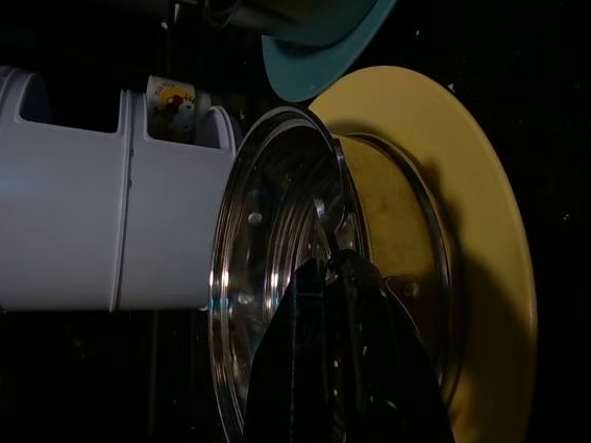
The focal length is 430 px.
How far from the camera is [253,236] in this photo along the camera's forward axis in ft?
0.75

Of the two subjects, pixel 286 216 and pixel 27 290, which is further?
pixel 27 290

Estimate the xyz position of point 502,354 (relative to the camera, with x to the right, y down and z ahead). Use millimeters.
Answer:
(63, 41, 129)

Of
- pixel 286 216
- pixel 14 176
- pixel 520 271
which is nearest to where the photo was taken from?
pixel 520 271

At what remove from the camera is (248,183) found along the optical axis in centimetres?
22.0

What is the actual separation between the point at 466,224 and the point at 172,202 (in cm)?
28.8

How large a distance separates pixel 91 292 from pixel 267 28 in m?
0.28

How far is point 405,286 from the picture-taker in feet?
0.42

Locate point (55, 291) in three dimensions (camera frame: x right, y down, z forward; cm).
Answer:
(-20.5, 6.0, 36.4)

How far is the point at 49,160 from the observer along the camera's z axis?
0.34 m

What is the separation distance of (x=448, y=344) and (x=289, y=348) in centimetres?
7.8

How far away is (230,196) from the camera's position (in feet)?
0.75

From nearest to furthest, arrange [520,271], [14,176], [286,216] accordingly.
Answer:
[520,271] → [286,216] → [14,176]

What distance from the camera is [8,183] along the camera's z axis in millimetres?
330

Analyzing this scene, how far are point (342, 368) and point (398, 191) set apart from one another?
0.311 feet

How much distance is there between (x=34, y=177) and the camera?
1.109 ft

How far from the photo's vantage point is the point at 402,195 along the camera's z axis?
153mm

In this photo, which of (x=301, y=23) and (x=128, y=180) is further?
(x=128, y=180)

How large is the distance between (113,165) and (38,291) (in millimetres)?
124

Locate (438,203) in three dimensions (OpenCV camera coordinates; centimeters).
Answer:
(5.2, -0.7, 15.4)

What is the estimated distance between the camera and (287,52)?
0.994 feet

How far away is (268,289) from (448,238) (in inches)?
4.36

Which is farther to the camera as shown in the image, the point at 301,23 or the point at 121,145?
the point at 121,145
